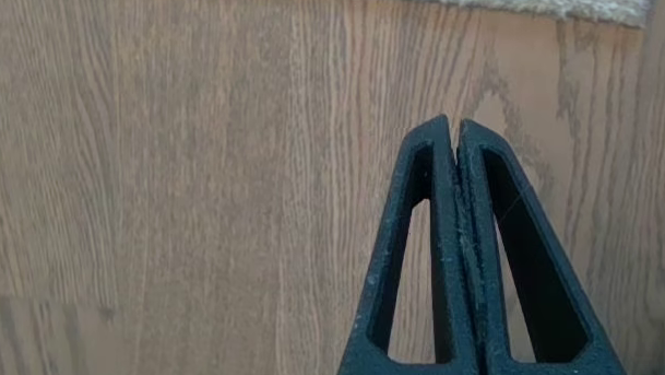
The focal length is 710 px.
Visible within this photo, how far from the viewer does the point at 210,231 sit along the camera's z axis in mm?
561

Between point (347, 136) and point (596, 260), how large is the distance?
0.216m

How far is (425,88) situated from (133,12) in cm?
20.6

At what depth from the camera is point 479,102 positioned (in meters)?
0.493

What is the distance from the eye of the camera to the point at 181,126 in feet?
1.726

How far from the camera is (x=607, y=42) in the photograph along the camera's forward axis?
465mm

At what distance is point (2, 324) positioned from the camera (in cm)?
62.4

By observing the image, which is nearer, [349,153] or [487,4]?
[487,4]

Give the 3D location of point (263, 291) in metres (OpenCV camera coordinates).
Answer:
(-0.054, 0.084, 0.579)

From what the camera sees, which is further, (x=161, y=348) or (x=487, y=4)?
(x=161, y=348)

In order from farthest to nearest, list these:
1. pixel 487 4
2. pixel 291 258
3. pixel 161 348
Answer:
pixel 161 348, pixel 291 258, pixel 487 4

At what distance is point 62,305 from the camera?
1.997 feet

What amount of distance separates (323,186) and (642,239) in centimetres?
24.6

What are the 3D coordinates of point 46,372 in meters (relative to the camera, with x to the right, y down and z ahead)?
(-0.249, 0.162, 0.641)

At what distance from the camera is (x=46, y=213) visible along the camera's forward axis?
572 millimetres

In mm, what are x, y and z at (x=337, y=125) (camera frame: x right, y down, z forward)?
(5, -45, 513)

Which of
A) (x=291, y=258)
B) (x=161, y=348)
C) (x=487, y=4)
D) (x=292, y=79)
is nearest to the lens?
(x=487, y=4)

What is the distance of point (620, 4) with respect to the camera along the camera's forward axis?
0.442 metres

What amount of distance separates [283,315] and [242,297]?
36 millimetres

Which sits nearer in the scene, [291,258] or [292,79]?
[292,79]

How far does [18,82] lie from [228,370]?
0.284 meters

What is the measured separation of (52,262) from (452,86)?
1.148 ft

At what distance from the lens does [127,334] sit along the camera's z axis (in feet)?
2.011
